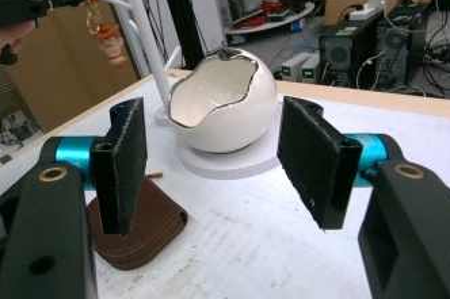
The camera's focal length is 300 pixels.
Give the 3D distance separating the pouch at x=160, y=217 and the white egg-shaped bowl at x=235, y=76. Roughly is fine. 202 mm.
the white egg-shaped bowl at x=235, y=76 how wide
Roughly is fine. 124 mm.
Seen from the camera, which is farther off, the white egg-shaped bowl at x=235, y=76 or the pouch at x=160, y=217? The white egg-shaped bowl.
